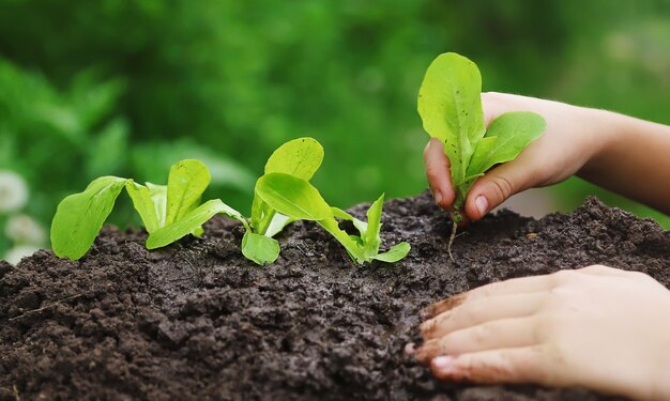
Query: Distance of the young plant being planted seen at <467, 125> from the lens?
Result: The camera is 75.9 cm from the young plant being planted seen at <467, 125>.
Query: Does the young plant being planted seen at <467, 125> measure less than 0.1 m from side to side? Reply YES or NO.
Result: YES
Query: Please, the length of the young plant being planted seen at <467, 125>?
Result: Estimated 12.5 cm.
